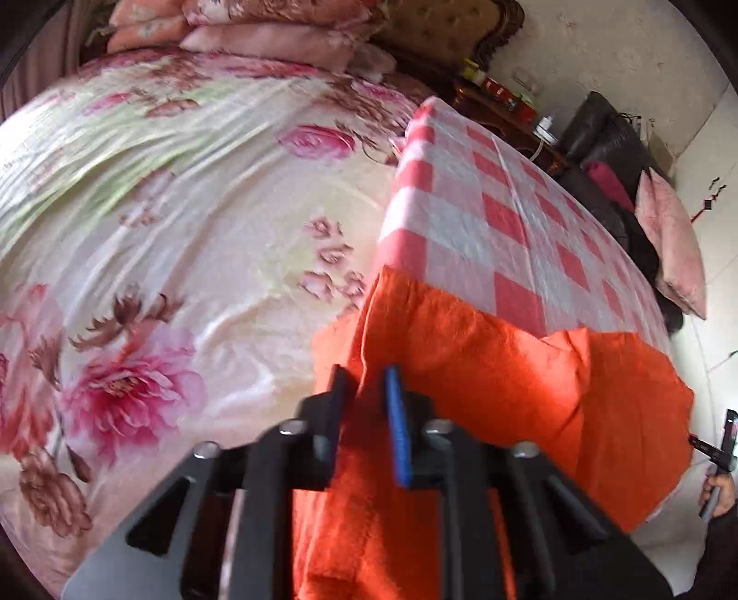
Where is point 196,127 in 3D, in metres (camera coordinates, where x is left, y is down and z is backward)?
(0.291, -0.300, -0.348)

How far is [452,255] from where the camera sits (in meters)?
0.19

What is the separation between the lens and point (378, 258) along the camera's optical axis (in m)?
0.18

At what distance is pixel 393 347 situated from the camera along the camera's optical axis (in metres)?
0.13

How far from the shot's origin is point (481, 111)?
820 millimetres

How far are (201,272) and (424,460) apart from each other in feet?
0.89

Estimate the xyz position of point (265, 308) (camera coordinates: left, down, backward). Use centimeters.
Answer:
(9.7, 0.4, -26.0)

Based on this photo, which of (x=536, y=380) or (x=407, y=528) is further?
(x=536, y=380)

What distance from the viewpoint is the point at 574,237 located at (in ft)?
1.08

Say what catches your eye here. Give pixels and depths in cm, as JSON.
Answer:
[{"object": "floral bed", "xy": [185, 207], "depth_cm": 27.4}]

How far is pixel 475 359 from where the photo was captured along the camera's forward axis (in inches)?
5.65

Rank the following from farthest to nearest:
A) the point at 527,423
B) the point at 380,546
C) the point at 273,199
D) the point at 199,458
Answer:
the point at 273,199, the point at 527,423, the point at 380,546, the point at 199,458

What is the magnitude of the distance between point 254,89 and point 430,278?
0.63m

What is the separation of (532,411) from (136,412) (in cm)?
28.7

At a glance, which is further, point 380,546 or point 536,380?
point 536,380

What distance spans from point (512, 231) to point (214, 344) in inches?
11.76

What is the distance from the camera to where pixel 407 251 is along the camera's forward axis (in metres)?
0.18

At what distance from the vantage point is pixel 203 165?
312 millimetres
